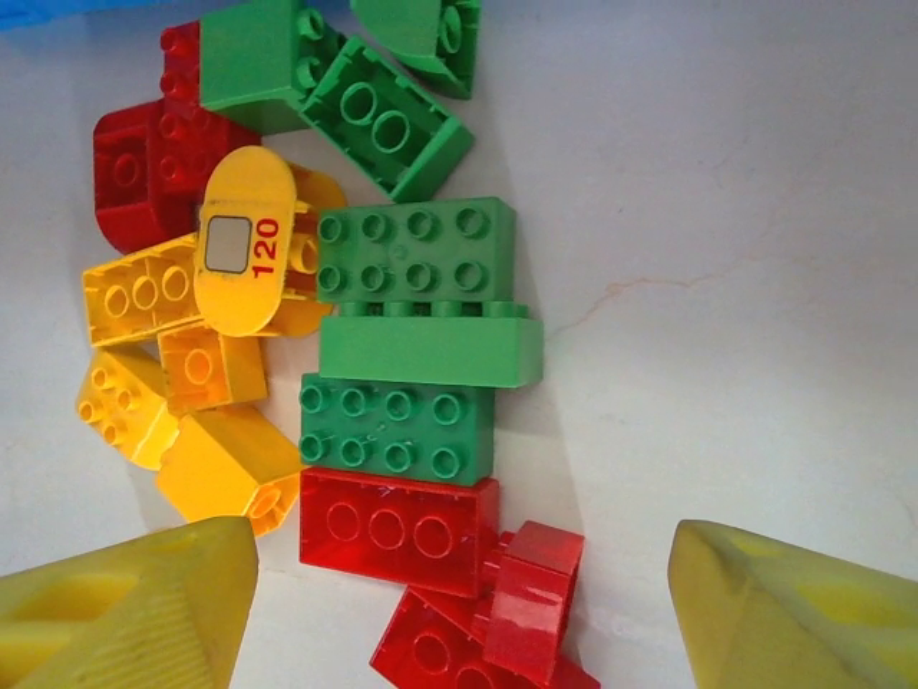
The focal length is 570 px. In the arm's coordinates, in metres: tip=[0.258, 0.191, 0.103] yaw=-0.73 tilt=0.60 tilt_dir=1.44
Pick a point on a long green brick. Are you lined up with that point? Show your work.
Long green brick: pixel (492, 350)
Spot straight below the gripper: (566, 455)
Gap right in the picture ≈ -0.014 m
Gap up in the picture ≈ 0.033 m
Picture right, in the arm's axes = (cos(yaw), sin(yaw)) = (cos(-0.73), sin(-0.73)) = (0.745, -0.667)
Picture up, in the arm's axes = (-sin(yaw), cos(yaw)) = (0.667, 0.745)
Move = gap right × picture right + gap up × picture up = -0.014 × (0.745, -0.667) + 0.033 × (0.667, 0.745) = (0.012, 0.034) m
Goal = tip + move = (0.258, 0.191) + (0.012, 0.034) = (0.270, 0.225) m
Length of the move = √(0.012² + 0.034²) = 0.036 m
Lined up (within 0.02 m)? 0.036 ≥ 0.02, so no
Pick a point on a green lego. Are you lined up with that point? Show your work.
Green lego: pixel (383, 429)
Spot straight below the gripper: (566, 455)
Gap right in the picture ≈ -0.054 m
Gap up in the picture ≈ 0.008 m
Picture right, in the arm's axes = (cos(yaw), sin(yaw)) = (cos(-0.73), sin(-0.73)) = (0.745, -0.667)
Picture up, in the arm's axes = (-sin(yaw), cos(yaw)) = (0.667, 0.745)
Move = gap right × picture right + gap up × picture up = -0.054 × (0.745, -0.667) + 0.008 × (0.667, 0.745) = (-0.035, 0.042) m
Goal = tip + move = (0.258, 0.191) + (-0.035, 0.042) = (0.223, 0.233) m
Length of the move = √((-0.035)² + 0.042²) = 0.055 m
Lined up (within 0.02 m)? 0.055 ≥ 0.02, so no
